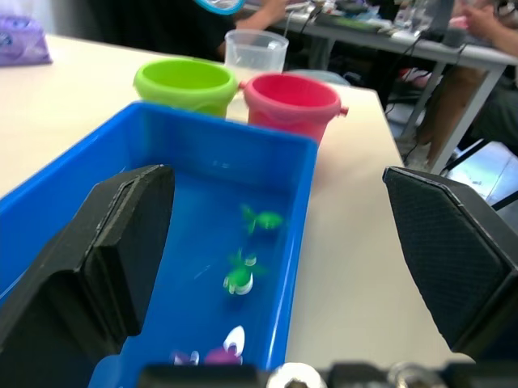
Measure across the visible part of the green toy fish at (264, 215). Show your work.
Physical size ~ 3.0 cm
Opposite edges: (246, 219), (277, 213)
Apparent size = sqrt((277 - 246)**2 + (219 - 213)**2) = 32 px
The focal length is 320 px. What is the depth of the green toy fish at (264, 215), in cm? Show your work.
Depth = focal length * physical size / apparent size = 320 * 3.0 / 32 = 30.0 cm
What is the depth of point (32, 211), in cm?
21.8
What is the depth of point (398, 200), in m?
0.092
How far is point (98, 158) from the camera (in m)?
0.278
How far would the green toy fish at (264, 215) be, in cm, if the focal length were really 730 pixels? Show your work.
Depth = focal length * physical size / apparent size = 730 * 3.0 / 32 = 68.4 cm
